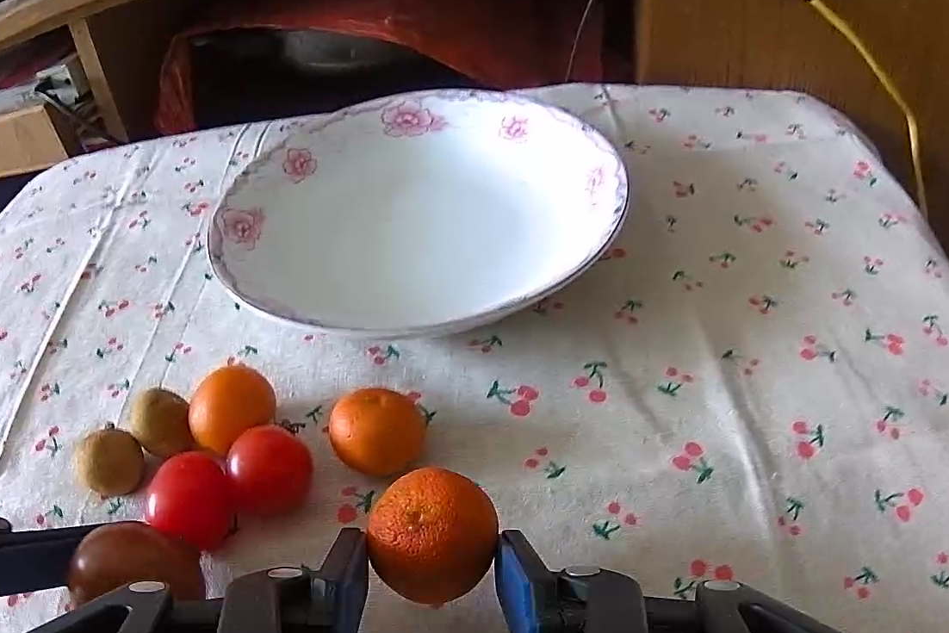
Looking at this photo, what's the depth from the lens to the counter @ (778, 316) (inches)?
about 9.0 in
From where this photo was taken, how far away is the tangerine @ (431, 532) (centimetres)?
about 13.2 cm
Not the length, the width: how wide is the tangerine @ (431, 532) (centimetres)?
about 3.0 cm
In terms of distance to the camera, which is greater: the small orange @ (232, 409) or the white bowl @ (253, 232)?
the white bowl
